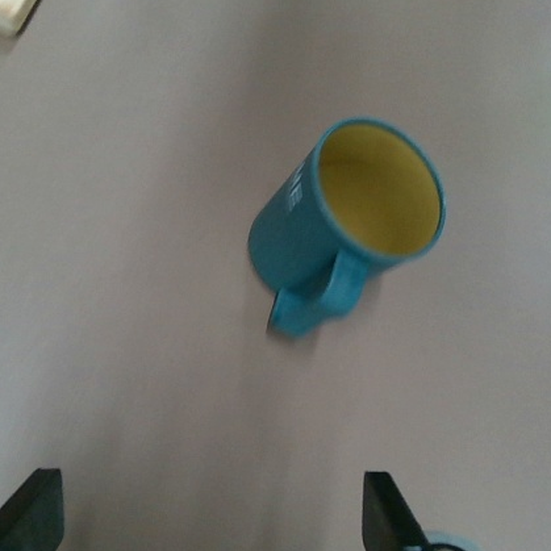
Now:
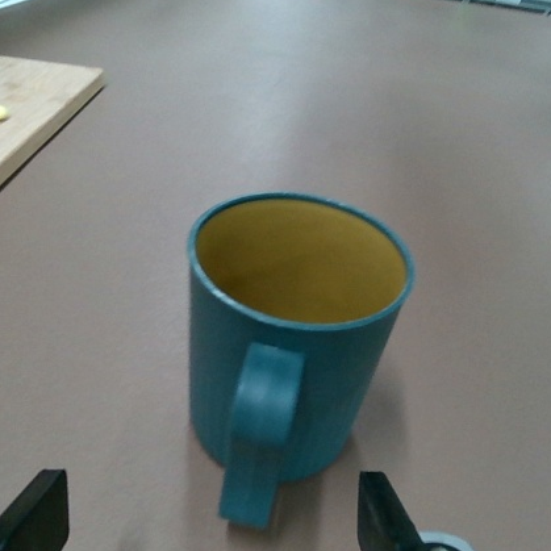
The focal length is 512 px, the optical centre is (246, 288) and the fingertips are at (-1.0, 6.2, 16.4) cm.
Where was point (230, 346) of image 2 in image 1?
[322, 248]
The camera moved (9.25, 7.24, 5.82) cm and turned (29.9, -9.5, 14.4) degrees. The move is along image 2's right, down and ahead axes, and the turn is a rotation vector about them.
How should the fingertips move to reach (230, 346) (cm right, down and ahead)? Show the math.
In image 1: (322, 248)
Lens distortion: small
Corrected for the turn = (322, 248) rotated by (-29.9, 9.5, -14.4) degrees = (447, 500)
Shift in x = 447 - 230 = 217 px
Pixels from centre = 447 - 246 = 201 px
Depth = (focal length · move right - pixels from centre · move ahead) / shift = (512 · 9.25 - 201 · 5.82) / 217 = (4736 - 1169.82) / 217 = 3566.18 / 217 = 16.4 cm
Right of the camera = (x - centre x) · depth / focal length = (230 - 246) · 16.4 / 512 = -0.5 cm
Down from the camera = (y - centre y) · depth / focal length = (346 - 288) · 16.4 / 512 = 1.9 cm
Offset = (right, down, depth) - fingertips = (-0.5, 1.9, 16.4) - (-1.0, 6.2, 16.4) = (0.5, -4.3, 0.0) cm
Would the fingertips close on that exact spot? no
